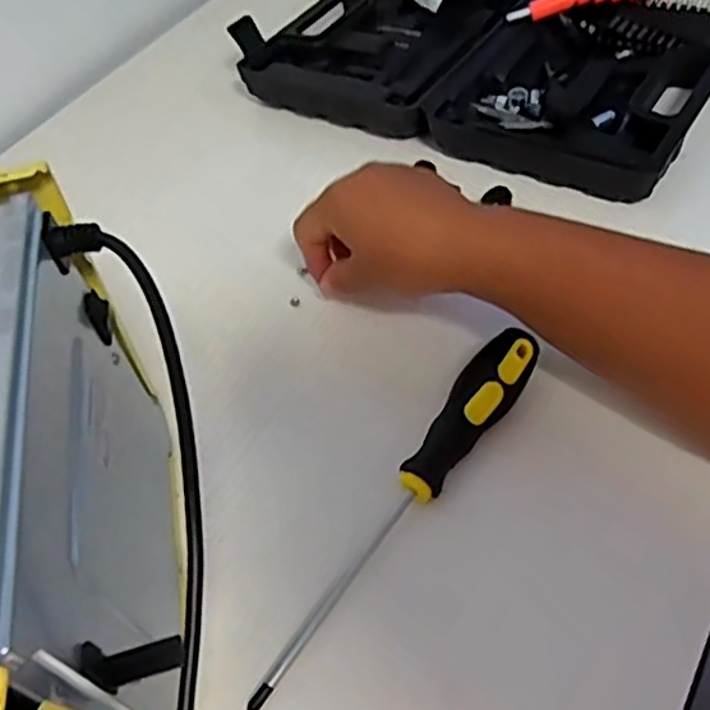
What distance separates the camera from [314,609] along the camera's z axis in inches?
12.67

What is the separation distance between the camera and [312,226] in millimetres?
410

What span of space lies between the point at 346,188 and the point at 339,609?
214 mm

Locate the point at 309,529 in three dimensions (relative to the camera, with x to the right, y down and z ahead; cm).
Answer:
(-2.2, 8.5, 34.7)

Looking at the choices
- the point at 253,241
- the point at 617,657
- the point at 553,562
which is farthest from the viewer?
the point at 253,241

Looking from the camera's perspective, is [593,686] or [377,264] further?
[377,264]

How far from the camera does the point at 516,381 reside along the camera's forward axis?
0.359 metres

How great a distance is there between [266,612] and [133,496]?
8.7 cm

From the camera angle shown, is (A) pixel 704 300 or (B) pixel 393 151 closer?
(A) pixel 704 300

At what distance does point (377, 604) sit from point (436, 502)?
0.185 feet

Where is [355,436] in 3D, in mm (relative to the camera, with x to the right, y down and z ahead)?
(1, 43, 376)

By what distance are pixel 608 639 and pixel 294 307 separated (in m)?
0.257

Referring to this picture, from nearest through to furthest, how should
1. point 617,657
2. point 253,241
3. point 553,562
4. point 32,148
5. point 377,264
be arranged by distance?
point 617,657, point 553,562, point 377,264, point 253,241, point 32,148

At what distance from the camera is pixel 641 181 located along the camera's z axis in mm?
456

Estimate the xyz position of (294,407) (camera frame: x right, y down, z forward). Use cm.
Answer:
(-3.2, 3.0, 39.0)

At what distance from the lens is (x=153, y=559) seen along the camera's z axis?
0.904ft

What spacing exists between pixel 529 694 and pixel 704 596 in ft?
0.286

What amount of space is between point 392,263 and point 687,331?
0.475 ft

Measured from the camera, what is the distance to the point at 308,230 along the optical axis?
0.413 meters

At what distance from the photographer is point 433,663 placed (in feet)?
1.003

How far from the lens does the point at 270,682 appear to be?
0.301 metres

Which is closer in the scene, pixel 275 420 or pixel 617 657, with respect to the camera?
pixel 617 657

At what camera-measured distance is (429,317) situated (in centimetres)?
42.8
